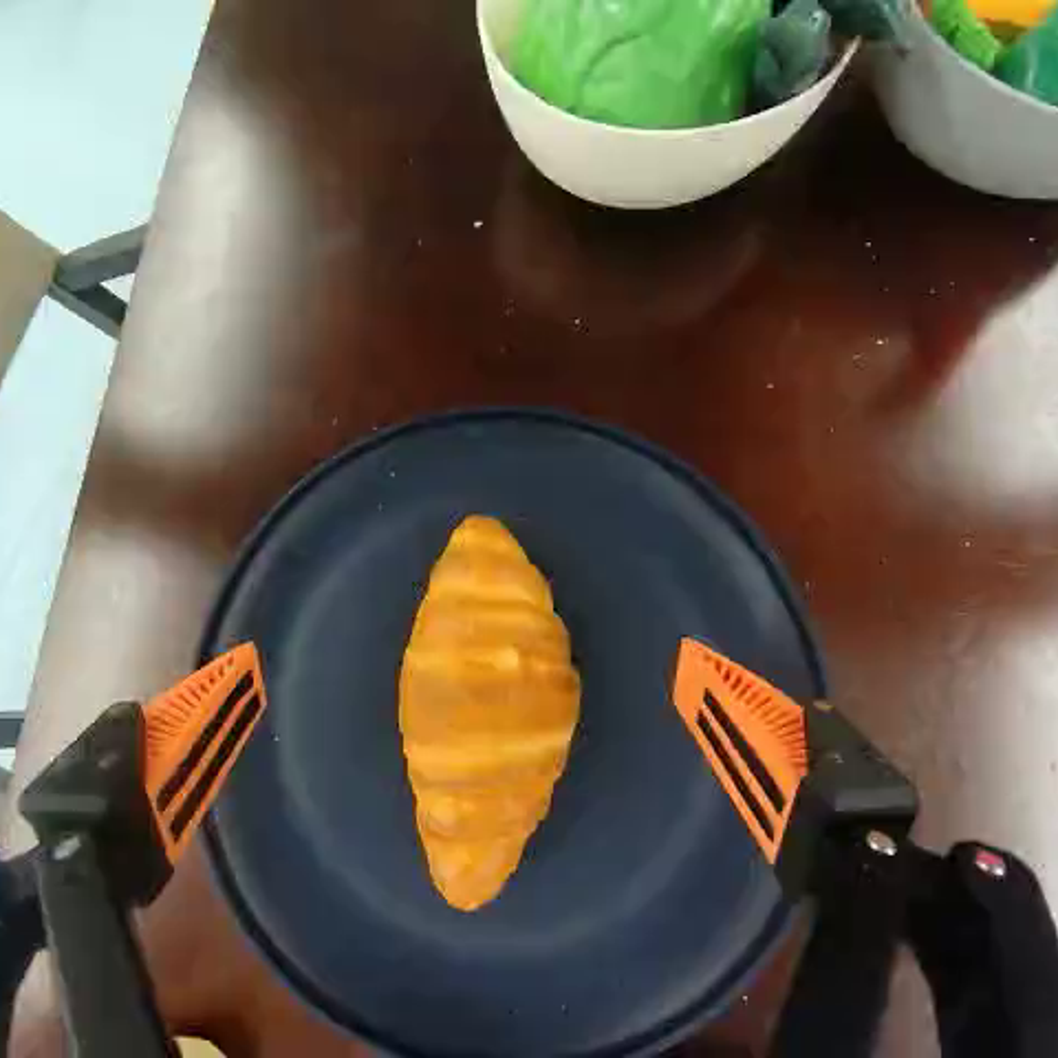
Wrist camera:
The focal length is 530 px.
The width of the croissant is 65 mm.
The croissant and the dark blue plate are 107 mm apart.
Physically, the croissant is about 140 mm in length.
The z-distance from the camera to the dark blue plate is 196 mm.
